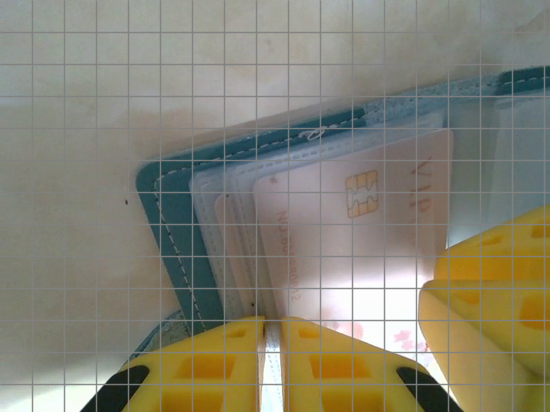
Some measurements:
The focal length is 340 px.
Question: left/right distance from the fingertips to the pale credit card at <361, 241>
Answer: right 2.4 cm

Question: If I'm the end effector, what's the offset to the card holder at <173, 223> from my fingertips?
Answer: left 2.3 cm, up 3.5 cm, back 0.2 cm

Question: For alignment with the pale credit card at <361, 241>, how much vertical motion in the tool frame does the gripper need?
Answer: up 2.5 cm

